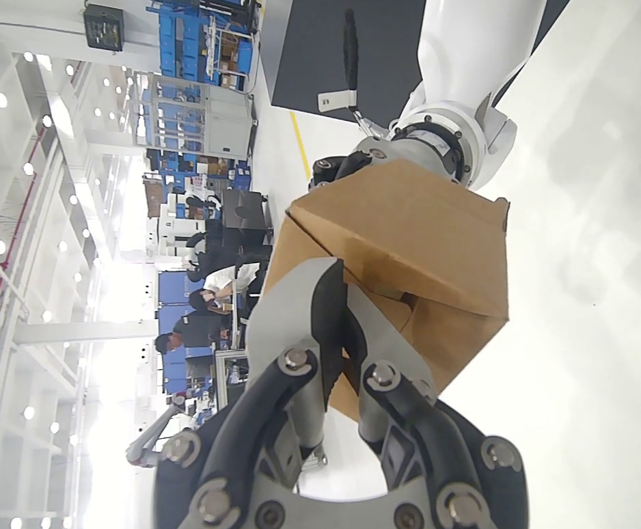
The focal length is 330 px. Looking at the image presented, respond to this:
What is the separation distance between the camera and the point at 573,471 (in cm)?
38.2

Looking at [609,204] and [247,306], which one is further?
[247,306]

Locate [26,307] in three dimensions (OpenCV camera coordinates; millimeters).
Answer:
(-4674, 677, 5158)

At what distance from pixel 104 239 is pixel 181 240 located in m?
3.233

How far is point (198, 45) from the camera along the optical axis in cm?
602.0

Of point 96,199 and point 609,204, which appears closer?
point 609,204

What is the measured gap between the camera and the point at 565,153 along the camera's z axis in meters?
0.416

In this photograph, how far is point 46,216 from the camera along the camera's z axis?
5.920 metres

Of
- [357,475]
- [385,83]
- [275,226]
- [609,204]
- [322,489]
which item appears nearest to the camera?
[609,204]

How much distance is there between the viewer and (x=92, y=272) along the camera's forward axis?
6653mm

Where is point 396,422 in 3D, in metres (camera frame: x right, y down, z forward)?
(0.018, 0.037, 0.074)

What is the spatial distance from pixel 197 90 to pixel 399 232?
6.880m

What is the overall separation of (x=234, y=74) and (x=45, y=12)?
3037mm

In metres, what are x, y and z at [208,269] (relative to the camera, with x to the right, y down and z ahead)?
(-1.355, 0.066, 4.049)

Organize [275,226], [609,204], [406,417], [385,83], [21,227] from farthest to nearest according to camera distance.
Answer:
[21,227]
[275,226]
[385,83]
[609,204]
[406,417]

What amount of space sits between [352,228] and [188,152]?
22.694ft

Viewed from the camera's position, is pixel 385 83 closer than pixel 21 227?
Yes

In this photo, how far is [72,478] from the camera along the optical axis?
501.4 centimetres

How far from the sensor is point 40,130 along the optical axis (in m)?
6.072

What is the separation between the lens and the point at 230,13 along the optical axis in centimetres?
588.1

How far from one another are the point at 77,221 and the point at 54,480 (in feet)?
15.489

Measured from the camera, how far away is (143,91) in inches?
232.49

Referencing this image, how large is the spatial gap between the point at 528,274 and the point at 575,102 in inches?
9.19
